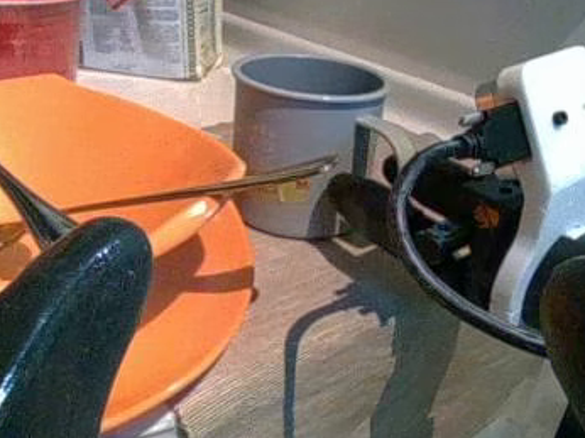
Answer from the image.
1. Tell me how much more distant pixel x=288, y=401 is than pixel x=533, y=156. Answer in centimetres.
approximately 3.7 cm
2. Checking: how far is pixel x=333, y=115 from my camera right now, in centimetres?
approximately 32.8 cm
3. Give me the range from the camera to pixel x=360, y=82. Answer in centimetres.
approximately 37.2 cm
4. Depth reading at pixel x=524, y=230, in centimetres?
approximately 25.6 cm
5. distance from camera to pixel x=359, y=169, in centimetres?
approximately 34.0 cm
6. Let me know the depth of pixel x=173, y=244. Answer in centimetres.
approximately 23.0 cm
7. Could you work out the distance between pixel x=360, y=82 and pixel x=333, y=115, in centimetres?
approximately 5.3 cm
